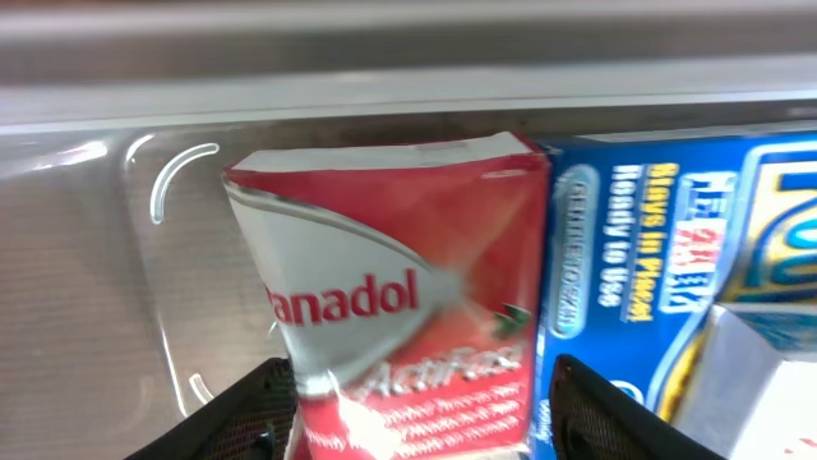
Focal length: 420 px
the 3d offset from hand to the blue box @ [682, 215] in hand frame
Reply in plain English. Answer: 6.6 centimetres to the right, 3.2 centimetres up and 1.9 centimetres forward from the fingertips.
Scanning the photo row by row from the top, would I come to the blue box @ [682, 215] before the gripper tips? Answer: Yes.
